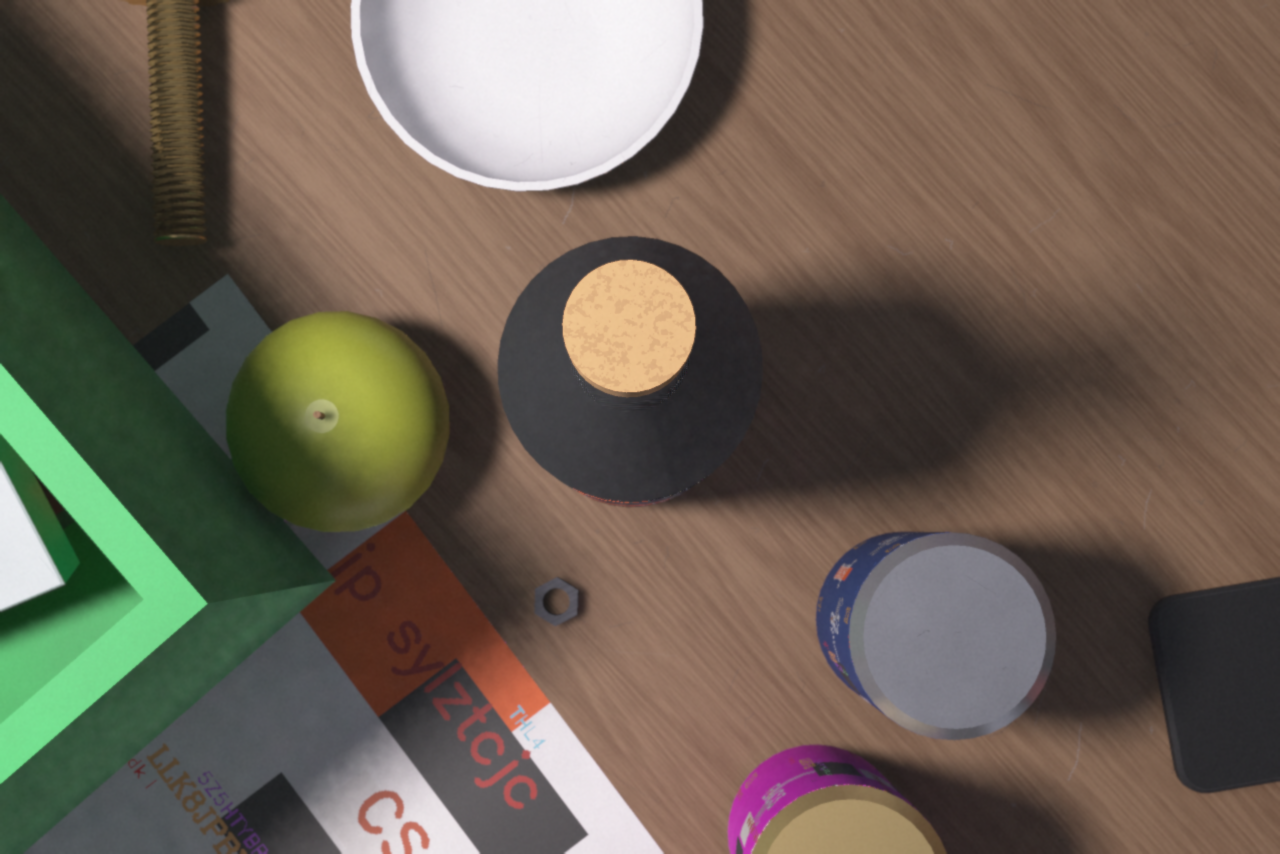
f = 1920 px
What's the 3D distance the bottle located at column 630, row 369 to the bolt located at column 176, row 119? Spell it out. thirty-four centimetres
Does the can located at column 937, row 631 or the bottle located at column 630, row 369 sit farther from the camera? the can
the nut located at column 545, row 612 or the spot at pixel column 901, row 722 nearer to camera the spot at pixel column 901, row 722
